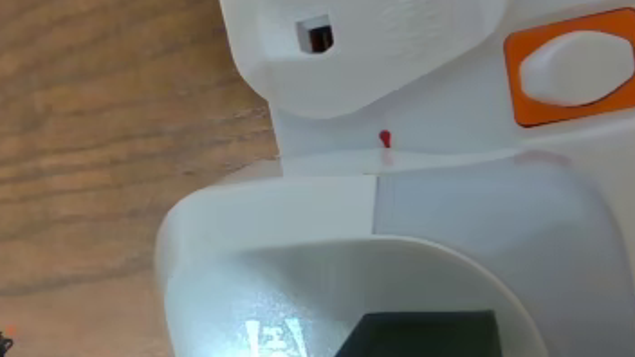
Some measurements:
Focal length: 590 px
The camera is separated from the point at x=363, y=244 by 7.4 centimeters.
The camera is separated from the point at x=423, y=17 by 9.4 centimeters.
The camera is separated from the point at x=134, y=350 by 16.7 centimeters.
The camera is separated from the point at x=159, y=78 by 14.3 centimeters.
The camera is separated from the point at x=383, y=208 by 7.7 centimeters.
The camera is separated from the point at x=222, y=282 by 8.2 centimeters.
